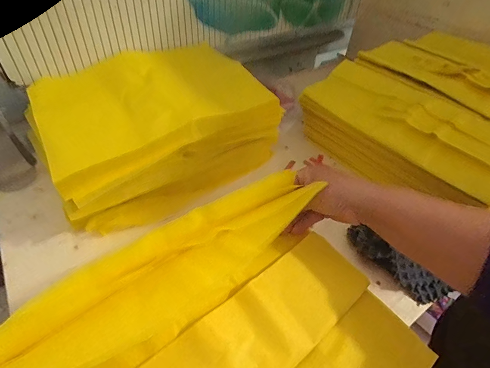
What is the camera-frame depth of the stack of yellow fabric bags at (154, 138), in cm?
55.4
